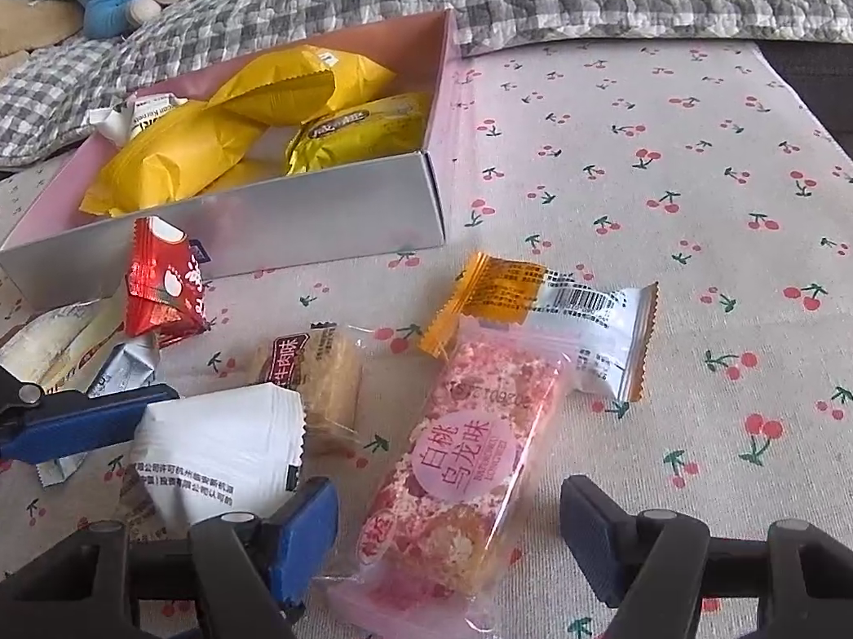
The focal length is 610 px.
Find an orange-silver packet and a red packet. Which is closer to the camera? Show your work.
Orange-silver packet: at (609, 325), depth ≈ 19.0 cm
Red packet: at (165, 288), depth ≈ 21.9 cm
Compare the depths: 19.0 < 21.9
Closer: orange-silver packet
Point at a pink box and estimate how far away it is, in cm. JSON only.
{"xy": [61, 255], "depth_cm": 26.1}
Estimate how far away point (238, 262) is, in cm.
26.2
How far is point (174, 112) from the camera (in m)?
0.316
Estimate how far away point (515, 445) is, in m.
0.141
